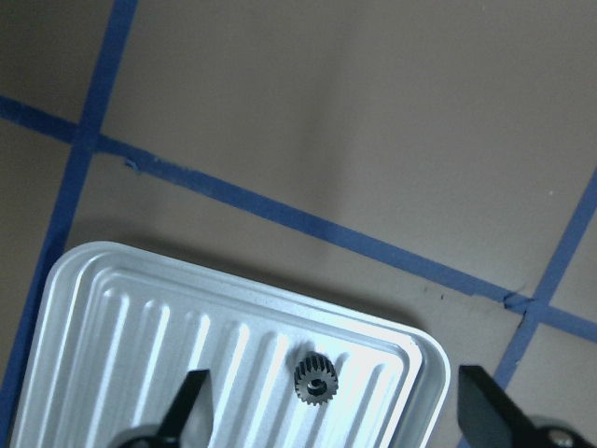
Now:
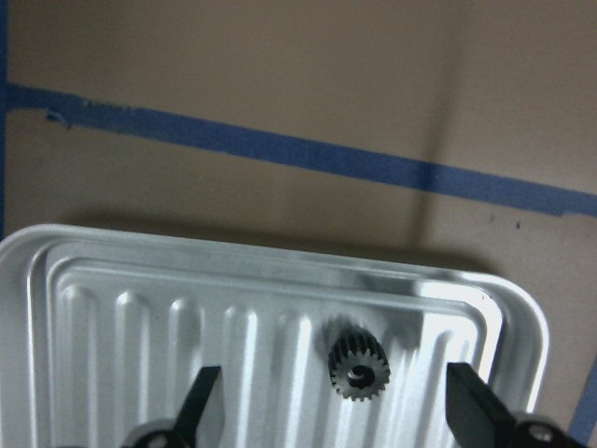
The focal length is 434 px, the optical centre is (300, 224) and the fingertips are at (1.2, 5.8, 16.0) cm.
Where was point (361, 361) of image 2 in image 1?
[319, 376]
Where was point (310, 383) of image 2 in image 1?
[277, 387]
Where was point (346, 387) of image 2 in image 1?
[305, 393]
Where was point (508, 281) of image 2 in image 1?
[430, 335]
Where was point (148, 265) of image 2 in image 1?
[175, 282]
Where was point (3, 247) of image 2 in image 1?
[71, 253]
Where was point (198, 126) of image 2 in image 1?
[234, 190]
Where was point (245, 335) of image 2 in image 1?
[236, 345]
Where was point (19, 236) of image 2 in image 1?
[84, 247]
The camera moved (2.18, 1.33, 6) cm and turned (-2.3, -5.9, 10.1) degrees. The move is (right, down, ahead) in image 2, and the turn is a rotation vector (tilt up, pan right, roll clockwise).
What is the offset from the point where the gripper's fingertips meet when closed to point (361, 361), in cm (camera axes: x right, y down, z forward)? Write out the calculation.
Match in image 1: (319, 376)
Lens distortion: small
With the camera's turn undone = (319, 376) rotated by (2.3, 5.9, -10.1) degrees = (388, 349)
Shift in x = 388 − 361 = 27 px
Pixels from centre = 388 − 300 = 88 px
Depth = (focal length × move right − pixels from centre × move ahead) / shift = (434 × 2.18 − 88 × 6) / 27 = (946.12 − 528) / 27 = 418.12 / 27 = 15.5 cm
Right of the camera = (x − centre x) × depth / focal length = (361 − 300) × 15.5 / 434 = 2.2 cm
Down from the camera = (y − centre y) × depth / focal length = (361 − 224) × 15.5 / 434 = 4.9 cm
From the fingertips = (right, down, depth) − fingertips = (2.2, 4.9, 15.5) − (1.2, 5.8, 16.0) = (1.0, -0.9, -0.5) cm
Would the fingertips close on that exact spot? yes
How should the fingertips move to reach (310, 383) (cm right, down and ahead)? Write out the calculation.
Match in image 1: (277, 387)
Lens distortion: small
With the camera's turn undone = (277, 387) rotated by (2.3, 5.9, -10.1) degrees = (349, 366)
Shift in x = 349 − 310 = 39 px
Pixels from centre = 349 − 300 = 49 px
Depth = (focal length × move right − pixels from centre × move ahead) / shift = (434 × 2.18 − 49 × 6) / 39 = (946.12 − 294) / 39 = 652.12 / 39 = 16.7 cm
Right of the camera = (x − centre x) × depth / focal length = (310 − 300) × 16.7 / 434 = 0.4 cm
Down from the camera = (y − centre y) × depth / focal length = (383 − 224) × 16.7 / 434 = 6.1 cm
From the fingertips = (right, down, depth) − fingertips = (0.4, 6.1, 16.7) − (1.2, 5.8, 16.0) = (-0.8, 0.3, 0.7) cm
Would the fingertips close on that exact spot? maybe
